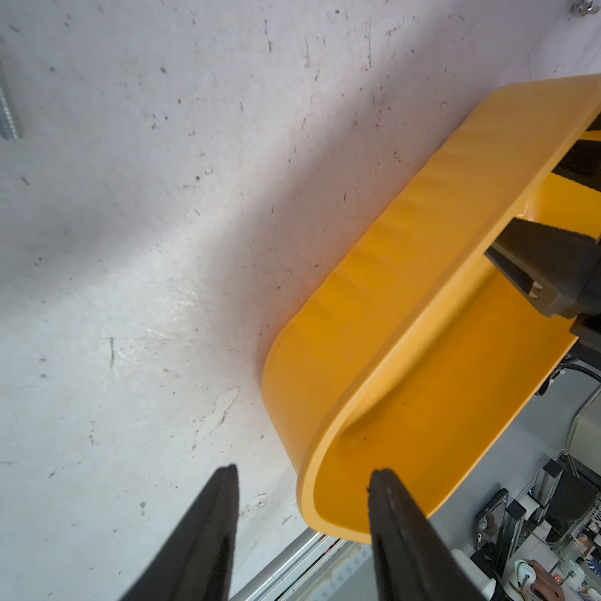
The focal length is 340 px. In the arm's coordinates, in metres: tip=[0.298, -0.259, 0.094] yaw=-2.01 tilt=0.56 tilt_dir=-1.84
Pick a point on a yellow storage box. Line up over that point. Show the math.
Yellow storage box: at (415, 353)
Where the gripper would land: (218, 352)
Error right in the image ≈ 0.146 m
Error up in the image ≈ -0.049 m
Image right, in the arm's axes = (cos(yaw), sin(yaw)) = (cos(-2.01), sin(-2.01)) = (-0.425, -0.905)
Image up, in the arm's axes = (-sin(yaw), cos(yaw)) = (0.905, -0.425)
Move = error right * image right + error up * image up = 0.146 * (-0.425, -0.905) + (-0.049) * (0.905, -0.425) = (-0.106, -0.111) m
Target = tip + move = (0.298, -0.259) + (-0.106, -0.111) = (0.192, -0.370) m
Length of the move = sqrt((-0.106)^2 + (-0.111)^2) = 0.153 m
Lined up already (within 0.02 m)? 0.153 >= 0.02, so no
